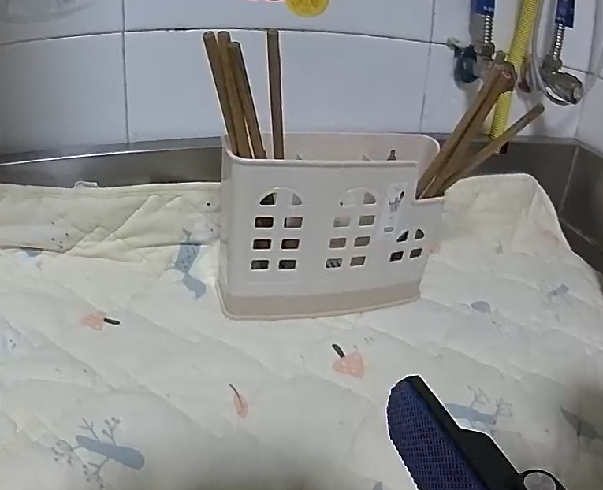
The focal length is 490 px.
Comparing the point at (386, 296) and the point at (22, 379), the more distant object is the point at (386, 296).
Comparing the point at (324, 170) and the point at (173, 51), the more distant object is the point at (173, 51).
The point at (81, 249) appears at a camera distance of 418 mm.
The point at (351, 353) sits 386 mm from the camera.
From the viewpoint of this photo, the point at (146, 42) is 398 mm away.
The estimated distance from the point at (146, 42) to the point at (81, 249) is 202 mm.
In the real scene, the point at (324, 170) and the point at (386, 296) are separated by 150 mm, point to point.
